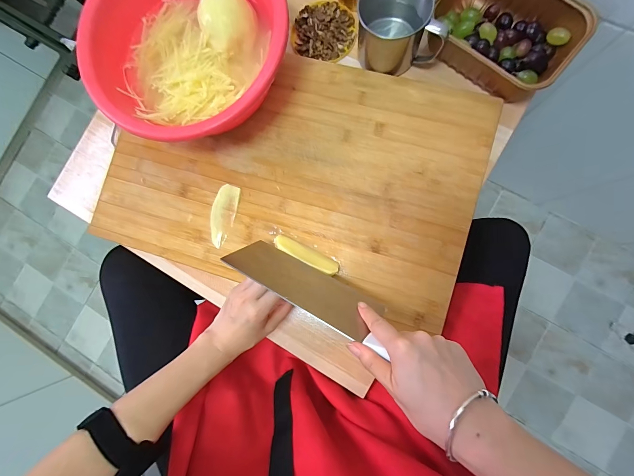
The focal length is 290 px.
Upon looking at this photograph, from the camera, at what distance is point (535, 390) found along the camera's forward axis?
83.2 centimetres

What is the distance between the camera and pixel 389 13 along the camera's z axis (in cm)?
37.9

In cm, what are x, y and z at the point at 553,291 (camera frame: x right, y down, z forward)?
(69.4, 15.8, 84.3)

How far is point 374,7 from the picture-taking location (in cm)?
37.3

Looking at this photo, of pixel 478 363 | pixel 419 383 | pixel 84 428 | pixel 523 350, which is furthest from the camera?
pixel 523 350

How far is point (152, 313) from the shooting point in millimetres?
519

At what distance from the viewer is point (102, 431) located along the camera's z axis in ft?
0.824

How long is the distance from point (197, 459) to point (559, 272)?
3.313ft

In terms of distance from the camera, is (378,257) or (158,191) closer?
(378,257)

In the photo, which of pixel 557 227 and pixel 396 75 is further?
pixel 557 227

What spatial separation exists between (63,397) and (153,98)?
3.379 feet

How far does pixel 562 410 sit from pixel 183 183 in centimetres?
114.0

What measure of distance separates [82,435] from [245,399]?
17.8 centimetres

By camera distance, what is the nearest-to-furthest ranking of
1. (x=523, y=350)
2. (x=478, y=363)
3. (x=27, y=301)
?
1. (x=478, y=363)
2. (x=523, y=350)
3. (x=27, y=301)

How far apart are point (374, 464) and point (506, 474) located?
0.162 m

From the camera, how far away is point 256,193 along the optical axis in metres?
0.416

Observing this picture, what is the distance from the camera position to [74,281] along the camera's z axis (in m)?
1.133

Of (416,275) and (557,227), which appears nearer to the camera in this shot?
(416,275)

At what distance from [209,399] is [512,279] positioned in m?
0.466

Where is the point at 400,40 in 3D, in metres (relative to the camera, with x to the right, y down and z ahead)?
(0.109, -0.258, 0.376)

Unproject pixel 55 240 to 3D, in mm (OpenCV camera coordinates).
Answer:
(-1022, 12, 1118)

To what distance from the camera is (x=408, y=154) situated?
1.320 ft

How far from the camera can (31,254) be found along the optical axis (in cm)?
111.5
